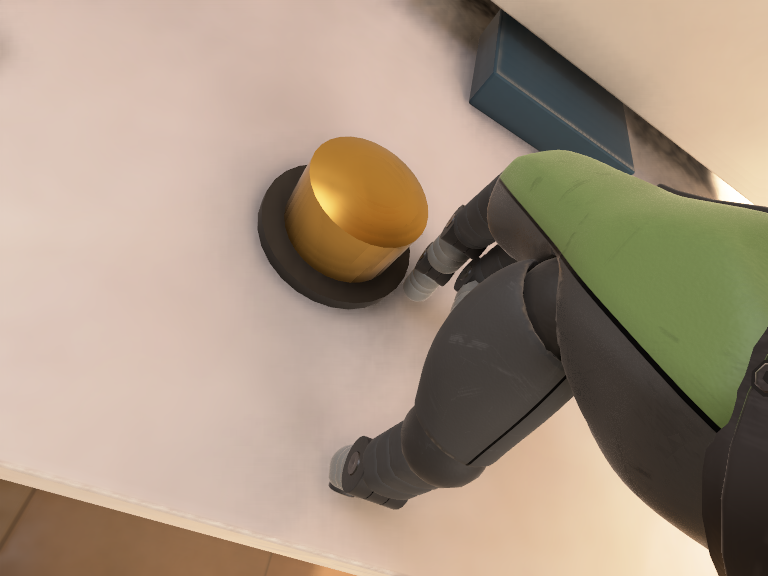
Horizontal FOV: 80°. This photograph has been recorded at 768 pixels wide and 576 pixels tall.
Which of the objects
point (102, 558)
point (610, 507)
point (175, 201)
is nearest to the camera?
point (175, 201)

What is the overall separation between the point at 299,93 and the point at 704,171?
49.8 cm

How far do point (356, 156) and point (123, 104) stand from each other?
104 millimetres

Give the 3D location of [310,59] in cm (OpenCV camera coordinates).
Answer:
(-4.3, -13.5, 27.3)

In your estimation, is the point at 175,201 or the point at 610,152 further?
the point at 610,152

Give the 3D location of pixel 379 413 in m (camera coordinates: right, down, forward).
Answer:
(-0.002, 0.053, 0.194)

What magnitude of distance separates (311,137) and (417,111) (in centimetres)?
9.1

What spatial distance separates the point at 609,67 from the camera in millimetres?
360

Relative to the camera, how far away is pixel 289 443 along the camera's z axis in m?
0.17

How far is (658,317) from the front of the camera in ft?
0.20

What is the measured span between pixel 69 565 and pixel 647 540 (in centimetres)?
94.3

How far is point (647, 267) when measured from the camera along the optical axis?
0.07 meters

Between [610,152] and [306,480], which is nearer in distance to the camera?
[306,480]

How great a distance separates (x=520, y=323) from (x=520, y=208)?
0.04 m

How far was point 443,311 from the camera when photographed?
0.24 metres

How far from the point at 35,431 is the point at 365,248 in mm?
121

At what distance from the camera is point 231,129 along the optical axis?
221mm

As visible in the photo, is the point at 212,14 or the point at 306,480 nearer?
the point at 306,480

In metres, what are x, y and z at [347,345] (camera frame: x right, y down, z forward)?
(-0.016, 0.025, 0.201)

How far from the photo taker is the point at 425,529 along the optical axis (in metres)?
0.18

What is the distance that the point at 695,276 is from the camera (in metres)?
0.06

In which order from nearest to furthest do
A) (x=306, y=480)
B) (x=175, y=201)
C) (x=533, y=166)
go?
(x=533, y=166) → (x=306, y=480) → (x=175, y=201)

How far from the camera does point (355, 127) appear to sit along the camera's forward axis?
0.873 feet
